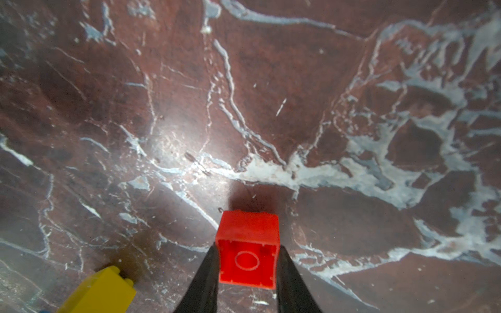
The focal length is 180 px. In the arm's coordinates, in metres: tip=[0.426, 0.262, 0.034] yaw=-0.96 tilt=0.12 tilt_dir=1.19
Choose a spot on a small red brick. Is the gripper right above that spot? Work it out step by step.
Small red brick: at (248, 254)
Where the gripper would land: (247, 253)
Offset right in the image ≈ 0.000 m
Offset up in the image ≈ 0.001 m
Image right, in the arm's axes = (cos(yaw), sin(yaw)) = (cos(-0.96), sin(-0.96)) = (0.574, -0.819)
Image up, in the arm's axes = (-sin(yaw), cos(yaw)) = (0.819, 0.574)
Move = offset right · image right + offset up · image up = 0.000 · (0.574, -0.819) + 0.001 · (0.819, 0.574) = (0.001, 0.001) m
New position = tip + move = (0.426, 0.262) + (0.001, 0.001) = (0.427, 0.263) m
Length of the move = √(0.001² + 0.001²) = 0.001 m
Lined up (within 0.02 m)? 0.001 < 0.02, so yes
